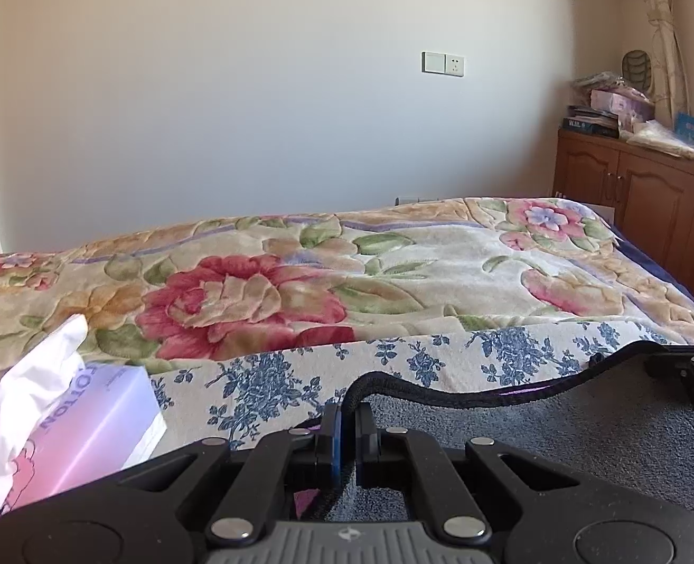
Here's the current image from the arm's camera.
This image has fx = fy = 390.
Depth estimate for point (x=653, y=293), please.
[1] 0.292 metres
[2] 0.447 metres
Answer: [2] 0.447 metres
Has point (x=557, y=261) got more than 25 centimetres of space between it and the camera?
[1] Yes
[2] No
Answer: [1] Yes
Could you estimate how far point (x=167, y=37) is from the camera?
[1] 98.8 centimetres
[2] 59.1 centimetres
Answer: [1] 98.8 centimetres
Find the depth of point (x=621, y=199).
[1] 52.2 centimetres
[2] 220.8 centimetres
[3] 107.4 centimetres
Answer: [3] 107.4 centimetres
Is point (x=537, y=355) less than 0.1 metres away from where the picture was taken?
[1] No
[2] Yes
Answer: [1] No
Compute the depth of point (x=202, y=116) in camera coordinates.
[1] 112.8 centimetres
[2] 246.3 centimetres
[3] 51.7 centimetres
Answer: [1] 112.8 centimetres
